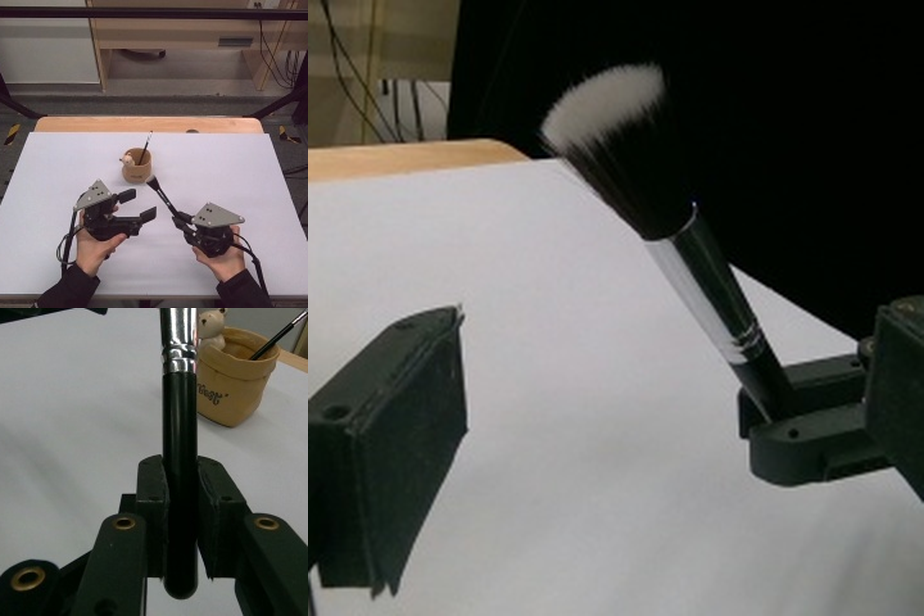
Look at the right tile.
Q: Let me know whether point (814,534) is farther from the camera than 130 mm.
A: Yes.
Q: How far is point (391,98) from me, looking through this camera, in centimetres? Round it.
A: Around 165 cm.
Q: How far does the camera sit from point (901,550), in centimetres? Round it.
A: Around 30 cm.
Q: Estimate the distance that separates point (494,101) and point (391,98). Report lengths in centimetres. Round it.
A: Around 42 cm.
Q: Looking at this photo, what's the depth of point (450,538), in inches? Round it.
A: Around 9 in.
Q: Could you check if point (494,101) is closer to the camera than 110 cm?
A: No.
